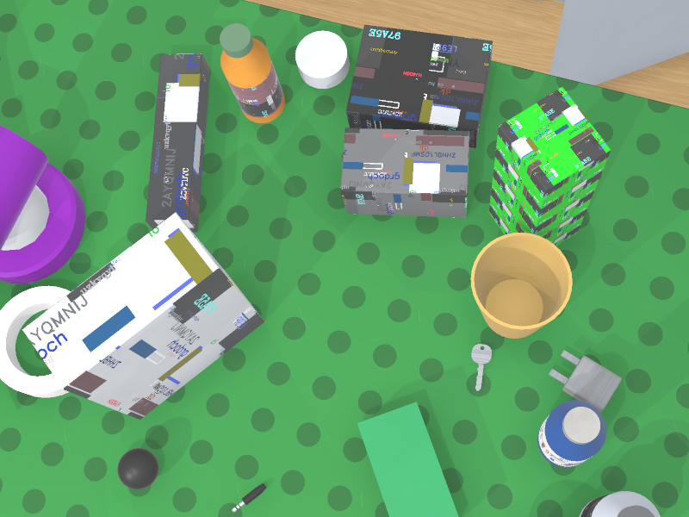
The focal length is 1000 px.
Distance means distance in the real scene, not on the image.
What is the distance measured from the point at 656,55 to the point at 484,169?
1127 millimetres

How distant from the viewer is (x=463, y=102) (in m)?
1.01

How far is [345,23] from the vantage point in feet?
7.05

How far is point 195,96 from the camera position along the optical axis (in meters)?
1.05

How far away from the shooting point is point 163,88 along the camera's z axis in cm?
106.2

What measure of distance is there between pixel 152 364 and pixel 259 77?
30.2cm

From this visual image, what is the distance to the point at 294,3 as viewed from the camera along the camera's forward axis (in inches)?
85.65

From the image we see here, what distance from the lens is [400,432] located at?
94.0cm

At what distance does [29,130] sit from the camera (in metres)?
1.11

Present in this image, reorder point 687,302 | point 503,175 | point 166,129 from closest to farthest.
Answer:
point 503,175 → point 687,302 → point 166,129

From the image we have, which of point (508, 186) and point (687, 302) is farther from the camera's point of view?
point (687, 302)

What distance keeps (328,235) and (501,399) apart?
0.24m

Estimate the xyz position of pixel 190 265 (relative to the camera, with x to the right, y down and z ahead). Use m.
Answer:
(-0.127, 0.006, 0.824)

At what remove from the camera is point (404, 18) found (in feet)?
7.01

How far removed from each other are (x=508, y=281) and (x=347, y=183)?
0.19 metres

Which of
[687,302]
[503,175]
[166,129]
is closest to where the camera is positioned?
[503,175]

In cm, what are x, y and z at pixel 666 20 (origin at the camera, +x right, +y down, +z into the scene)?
(60.2, -44.6, 186.5)

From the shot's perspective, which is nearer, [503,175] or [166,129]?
[503,175]

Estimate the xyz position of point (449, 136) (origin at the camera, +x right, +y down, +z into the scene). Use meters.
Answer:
(0.103, -0.120, 0.979)

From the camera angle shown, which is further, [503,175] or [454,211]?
[454,211]

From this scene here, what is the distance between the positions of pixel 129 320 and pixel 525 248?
0.37m

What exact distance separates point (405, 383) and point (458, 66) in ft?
1.07

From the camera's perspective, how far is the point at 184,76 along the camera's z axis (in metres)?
1.06
